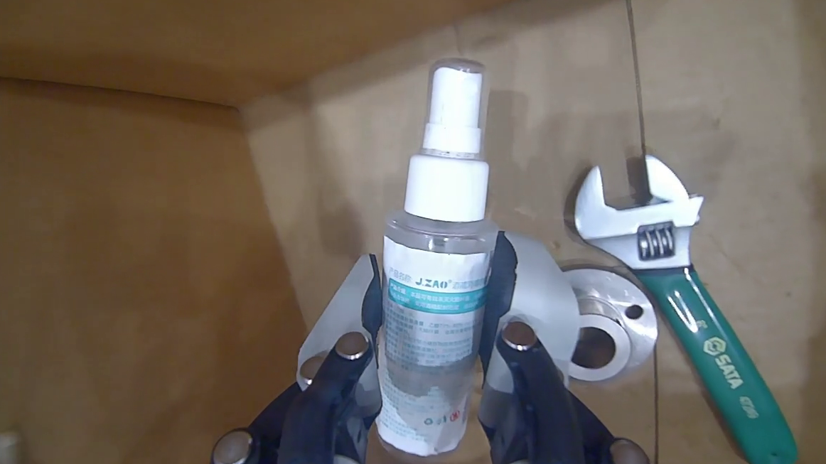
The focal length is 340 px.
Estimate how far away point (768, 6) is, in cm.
9.9
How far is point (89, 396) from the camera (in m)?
0.102
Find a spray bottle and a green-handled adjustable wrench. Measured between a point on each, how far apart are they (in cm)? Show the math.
Spray bottle: pixel (440, 243), depth: about 9.9 cm
Green-handled adjustable wrench: pixel (648, 237), depth: about 12.2 cm
Difference in the image plane: about 7.6 cm
Depth difference = 12.2 - 9.9 = 2.3 cm
Straight-line distance = sqrt(difference in the image plane^2 + depth difference^2) = sqrt(7.6^2 + 2.3^2) = 7.9 cm
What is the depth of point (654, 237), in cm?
12.1
